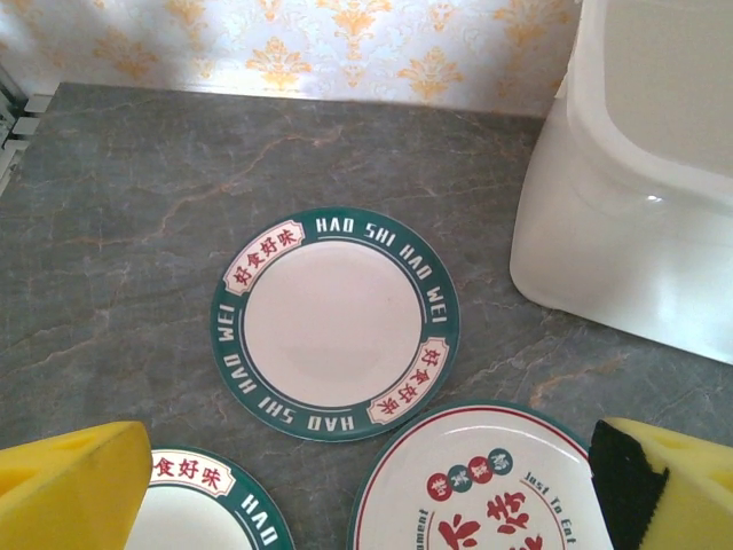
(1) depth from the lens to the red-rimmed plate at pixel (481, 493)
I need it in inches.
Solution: Around 11.4 in
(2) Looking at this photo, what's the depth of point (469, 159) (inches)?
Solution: Around 16.4 in
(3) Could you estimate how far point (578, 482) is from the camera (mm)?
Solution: Around 282 mm
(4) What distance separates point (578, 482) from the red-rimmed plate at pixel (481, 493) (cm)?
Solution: Around 6.1 cm
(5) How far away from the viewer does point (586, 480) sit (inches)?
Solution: Around 11.1 in
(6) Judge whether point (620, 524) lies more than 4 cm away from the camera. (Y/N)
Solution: Y
